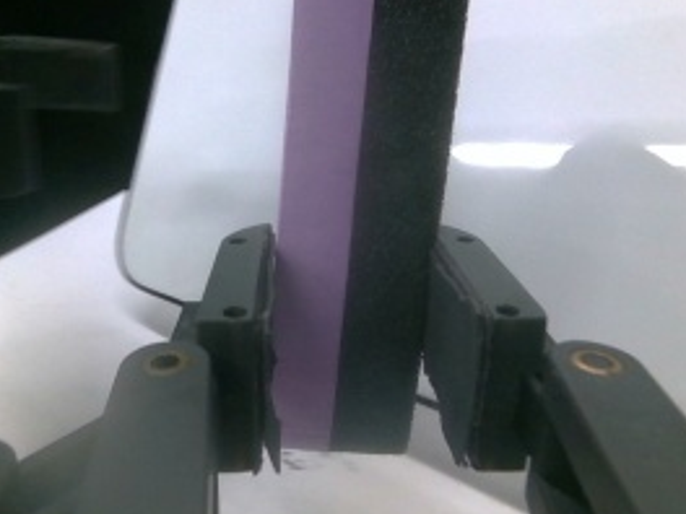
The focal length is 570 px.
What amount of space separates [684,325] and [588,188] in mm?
47

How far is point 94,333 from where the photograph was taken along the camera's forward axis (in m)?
0.331

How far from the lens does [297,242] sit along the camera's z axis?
3.27 inches

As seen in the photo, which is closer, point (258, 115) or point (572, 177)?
point (572, 177)

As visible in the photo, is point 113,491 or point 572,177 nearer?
point 113,491

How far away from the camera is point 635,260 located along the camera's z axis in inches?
6.57

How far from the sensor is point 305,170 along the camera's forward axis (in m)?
0.080

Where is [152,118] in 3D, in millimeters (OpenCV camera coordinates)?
(-116, -84, 330)

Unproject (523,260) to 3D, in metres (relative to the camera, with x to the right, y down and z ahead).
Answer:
(0.057, 0.001, 0.186)

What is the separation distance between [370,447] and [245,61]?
0.236 metres

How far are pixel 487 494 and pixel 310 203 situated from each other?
0.153 m

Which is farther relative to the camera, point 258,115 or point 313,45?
point 258,115

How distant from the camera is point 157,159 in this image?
319mm

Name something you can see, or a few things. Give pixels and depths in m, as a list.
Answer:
- eraser [370, 120]: 0.079 m

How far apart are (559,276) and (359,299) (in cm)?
11.1

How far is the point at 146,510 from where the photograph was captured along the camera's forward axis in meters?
0.046

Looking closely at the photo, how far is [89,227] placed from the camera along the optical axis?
48.0cm

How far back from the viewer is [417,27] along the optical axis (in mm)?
76
